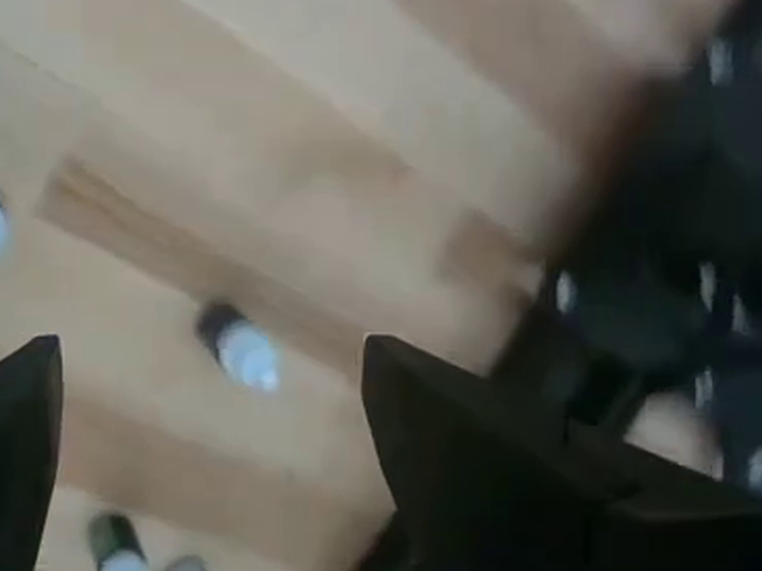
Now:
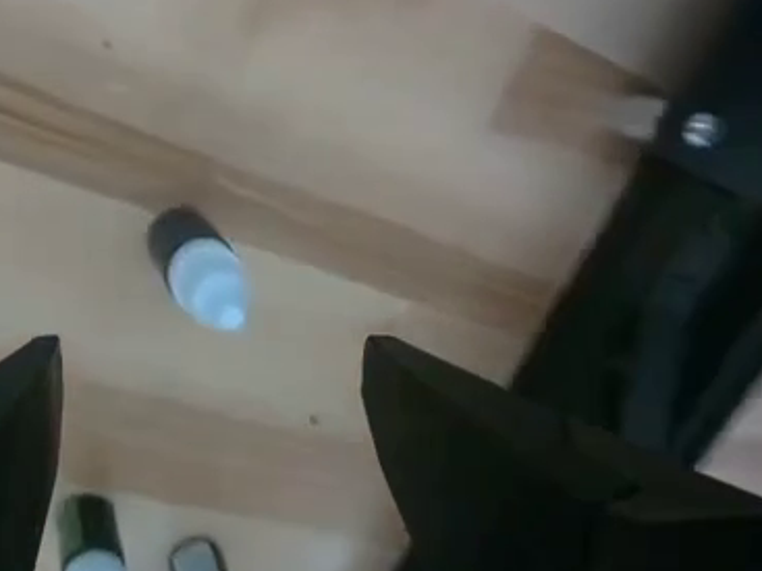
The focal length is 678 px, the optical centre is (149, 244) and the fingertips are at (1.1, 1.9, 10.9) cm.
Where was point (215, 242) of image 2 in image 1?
[250, 329]
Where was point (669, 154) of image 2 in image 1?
[546, 308]
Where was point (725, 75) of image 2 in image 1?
[586, 257]
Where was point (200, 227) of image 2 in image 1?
[237, 317]
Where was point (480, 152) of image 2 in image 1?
[426, 288]
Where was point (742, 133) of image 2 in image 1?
[592, 300]
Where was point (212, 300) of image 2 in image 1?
[255, 368]
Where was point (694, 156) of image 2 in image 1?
[562, 311]
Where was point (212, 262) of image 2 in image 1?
[251, 342]
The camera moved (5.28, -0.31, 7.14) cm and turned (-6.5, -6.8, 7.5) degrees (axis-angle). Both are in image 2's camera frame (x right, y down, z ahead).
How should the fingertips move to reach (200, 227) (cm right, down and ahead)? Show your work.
In image 1: (237, 317)
Lens distortion: small
Corrected for the turn = (237, 317) rotated by (6.5, 6.8, -7.5) degrees = (324, 223)
Parallax in x = 324 − 200 = 124 px
Pixels from centre = 324 − 149 = 175 px
Depth = (focal length × move right − pixels from centre × move ahead) / parallax = (678 × 5.28 − 175 × 7.14) / 124 = (3579.84 − 1249.5) / 124 = 2330.34 / 124 = 18.8 cm
Right of the camera = (x − centre x) × depth / focal length = (200 − 149) × 18.8 / 678 = 1.4 cm
Down from the camera = (y − centre y) × depth / focal length = (227 − 244) × 18.8 / 678 = -0.5 cm
From the fingertips = (right, down, depth) − fingertips = (1.4, -0.5, 18.8) − (1.1, 1.9, 10.9) = (0.3, -2.4, 7.9) cm
Between the fingers? no
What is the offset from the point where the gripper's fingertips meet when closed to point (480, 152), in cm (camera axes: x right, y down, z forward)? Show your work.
In image 1: (426, 288)
Lens distortion: small
Corrected for the turn = (426, 288) rotated by (6.5, 6.8, -7.5) degrees = (524, 167)
Parallax in x = 524 − 480 = 44 px
Pixels from centre = 524 − 149 = 375 px
Depth = (focal length × move right − pixels from centre × move ahead) / parallax = (678 × 5.28 − 375 × 7.14) / 44 = (3579.84 − 2677.5) / 44 = 902.34 / 44 = 20.5 cm
Right of the camera = (x − centre x) × depth / focal length = (480 − 149) × 20.5 / 678 = 10.0 cm
Down from the camera = (y − centre y) × depth / focal length = (152 − 244) × 20.5 / 678 = -2.8 cm
From the fingertips = (right, down, depth) − fingertips = (10.0, -2.8, 20.5) − (1.1, 1.9, 10.9) = (8.9, -4.7, 9.6) cm
Between the fingers? no
